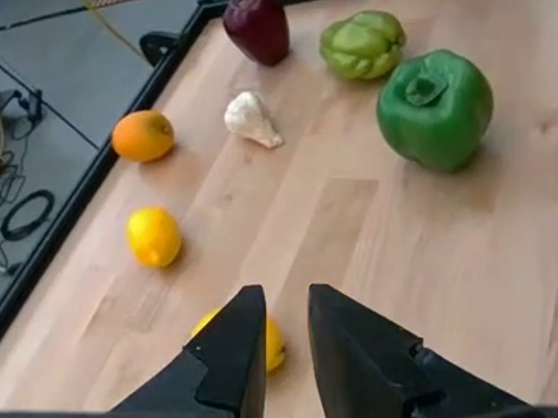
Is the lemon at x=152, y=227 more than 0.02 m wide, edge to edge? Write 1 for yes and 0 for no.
1
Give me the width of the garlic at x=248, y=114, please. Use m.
My estimate is 0.040 m.
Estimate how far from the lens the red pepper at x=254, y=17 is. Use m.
It's roughly 0.548 m from the lens.
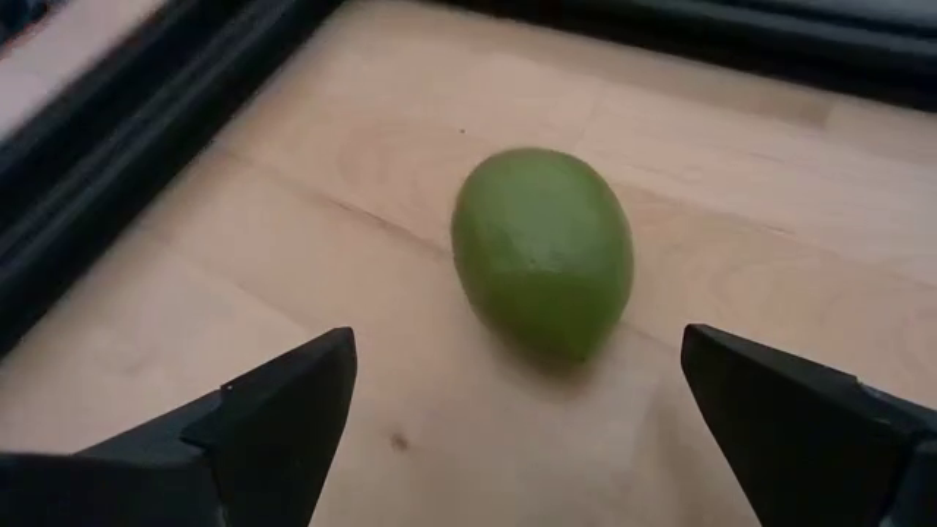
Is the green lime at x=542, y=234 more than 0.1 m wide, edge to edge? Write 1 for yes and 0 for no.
0
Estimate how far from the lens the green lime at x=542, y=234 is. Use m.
It's roughly 0.109 m from the lens.
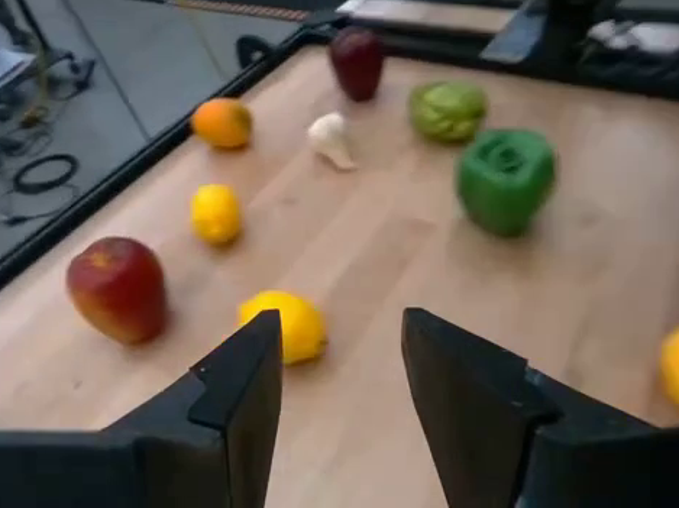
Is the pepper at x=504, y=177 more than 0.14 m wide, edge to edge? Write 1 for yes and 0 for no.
0
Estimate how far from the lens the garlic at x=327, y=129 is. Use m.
It's roughly 0.515 m from the lens.
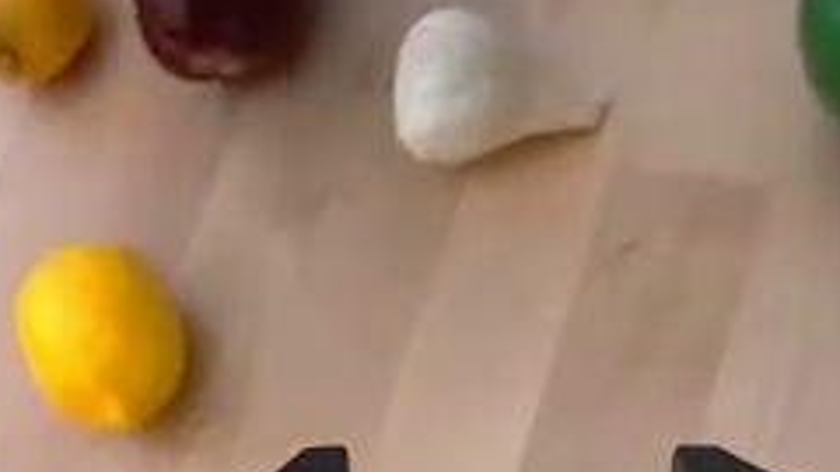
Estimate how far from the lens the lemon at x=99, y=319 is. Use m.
It's roughly 0.349 m from the lens.
